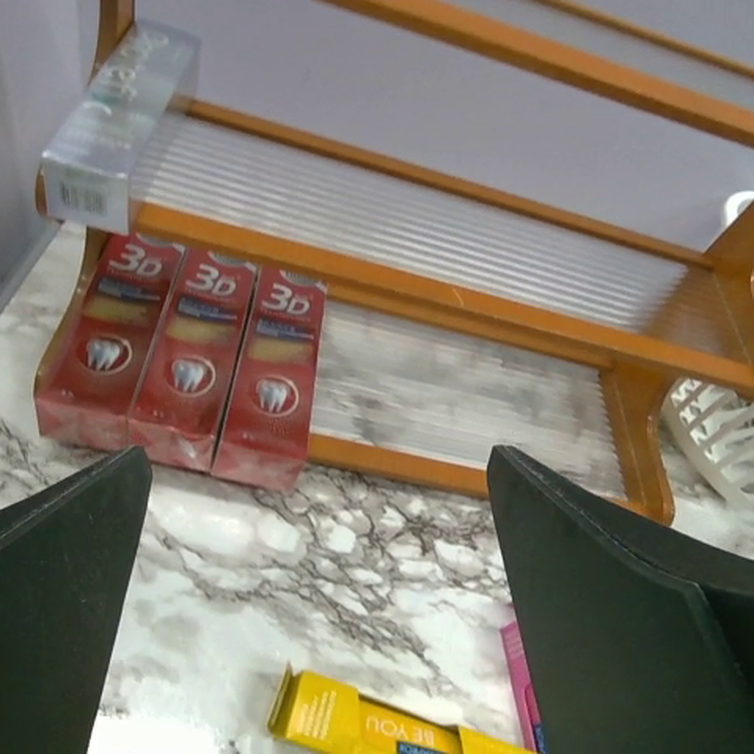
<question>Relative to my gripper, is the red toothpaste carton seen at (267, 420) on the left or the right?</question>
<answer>Left, no doubt.</answer>
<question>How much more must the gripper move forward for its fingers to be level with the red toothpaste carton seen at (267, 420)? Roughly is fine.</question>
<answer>It's 16 centimeters.</answer>
